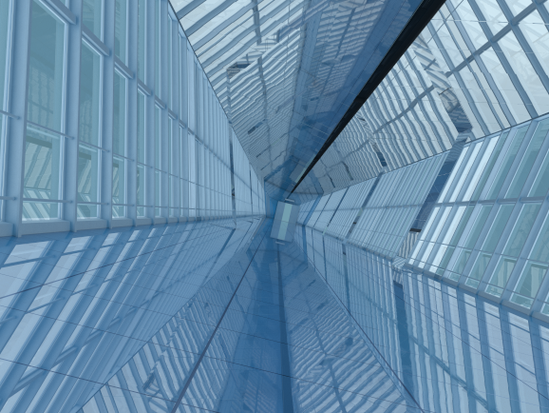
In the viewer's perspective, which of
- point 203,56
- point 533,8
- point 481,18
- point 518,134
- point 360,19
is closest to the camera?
point 533,8

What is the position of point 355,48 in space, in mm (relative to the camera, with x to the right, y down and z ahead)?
(1412, -2668, 13998)

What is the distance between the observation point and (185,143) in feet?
70.0

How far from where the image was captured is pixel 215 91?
2384cm

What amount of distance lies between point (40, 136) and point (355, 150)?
1462 cm

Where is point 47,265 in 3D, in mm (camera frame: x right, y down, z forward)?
(-1512, 354, 5885)

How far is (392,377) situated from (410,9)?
22.0 ft

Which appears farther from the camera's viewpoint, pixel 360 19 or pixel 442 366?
pixel 360 19

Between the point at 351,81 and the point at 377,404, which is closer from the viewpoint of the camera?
the point at 377,404

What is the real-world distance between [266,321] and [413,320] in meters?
3.16

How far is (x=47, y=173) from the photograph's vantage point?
22713 millimetres

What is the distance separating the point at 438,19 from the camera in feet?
34.9

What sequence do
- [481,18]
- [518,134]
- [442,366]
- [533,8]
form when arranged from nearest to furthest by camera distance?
[442,366], [533,8], [481,18], [518,134]

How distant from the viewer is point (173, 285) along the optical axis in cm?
657

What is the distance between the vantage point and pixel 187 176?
21295 mm

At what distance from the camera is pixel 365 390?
4168mm

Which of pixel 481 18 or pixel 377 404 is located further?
pixel 481 18

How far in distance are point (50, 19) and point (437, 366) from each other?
23.7 m

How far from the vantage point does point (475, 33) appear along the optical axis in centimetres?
1143

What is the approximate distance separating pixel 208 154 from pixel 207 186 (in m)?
0.86

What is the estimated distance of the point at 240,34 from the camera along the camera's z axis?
1758 centimetres

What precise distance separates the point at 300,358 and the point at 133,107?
933cm

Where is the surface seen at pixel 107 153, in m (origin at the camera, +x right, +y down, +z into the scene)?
(-2.25, -0.72, 11.33)
